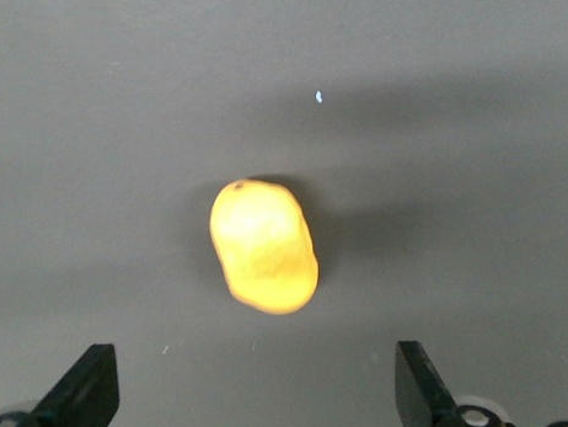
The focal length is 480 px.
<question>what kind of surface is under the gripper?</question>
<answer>a plain grey surface</answer>
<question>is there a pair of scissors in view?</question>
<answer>no, there isn't</answer>
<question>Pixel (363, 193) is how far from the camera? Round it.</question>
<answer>Around 0.32 metres.</answer>
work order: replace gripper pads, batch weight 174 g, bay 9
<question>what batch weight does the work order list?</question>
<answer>the work order lists a batch weight of 174 g.</answer>
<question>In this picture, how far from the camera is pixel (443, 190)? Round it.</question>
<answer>Around 0.32 metres.</answer>
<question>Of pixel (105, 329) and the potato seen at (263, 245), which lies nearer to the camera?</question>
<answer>The potato seen at (263, 245).</answer>
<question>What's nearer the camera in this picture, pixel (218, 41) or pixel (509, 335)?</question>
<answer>Pixel (218, 41).</answer>
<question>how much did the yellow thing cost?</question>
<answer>can't tell from the photo</answer>
